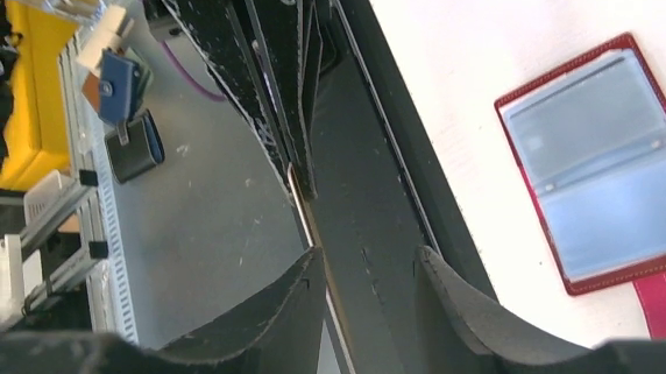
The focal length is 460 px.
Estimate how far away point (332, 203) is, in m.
0.442
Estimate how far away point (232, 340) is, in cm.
7.5
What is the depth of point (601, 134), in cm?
30.7
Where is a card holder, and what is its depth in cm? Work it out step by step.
Pixel: (630, 209)
Edge pixels: (555, 70), (656, 272)
Span in pixels = sqrt((656 - 555)^2 + (272 - 70)^2) = 226 px
True span: about 15.5 cm
Depth = focal length * true span / span in pixels = 460 * 15.5 / 226 = 31.5 cm
